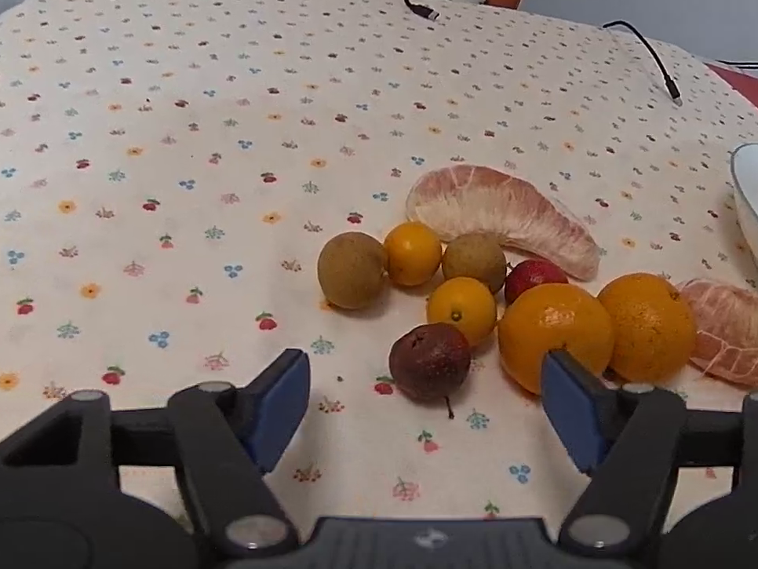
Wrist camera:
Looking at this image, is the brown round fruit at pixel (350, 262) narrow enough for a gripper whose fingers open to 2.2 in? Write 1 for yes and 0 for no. 1
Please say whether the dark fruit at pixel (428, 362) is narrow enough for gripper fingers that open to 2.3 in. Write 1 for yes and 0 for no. 1
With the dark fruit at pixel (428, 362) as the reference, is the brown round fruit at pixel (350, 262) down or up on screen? Up.
